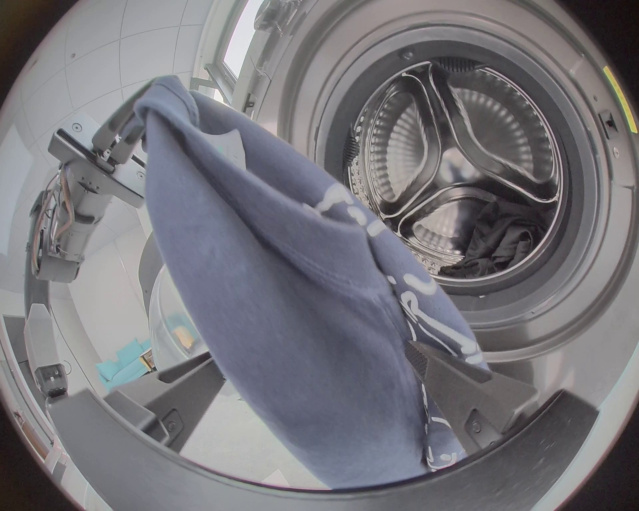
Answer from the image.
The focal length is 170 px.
From the viewpoint of this photo, the point at <396, 142> is 37.0 centimetres away.
The distance from the camera to the point at <452, 189> is 32.3 centimetres.
The distance from the camera to the point at <419, 155> is 33.7 centimetres.
The distance between the lens and the point at <279, 124> is 21.5 centimetres.
Relative to the camera, the point at <440, 220> sits at a depth of 38.6 centimetres.
In camera coordinates, the point at <339, 148> has a depth of 21.2 centimetres.
The point at <440, 220> lies at a distance from the point at <357, 114> of about 34.5 centimetres.
The camera is separated from the point at <357, 114> by 17.9 centimetres.
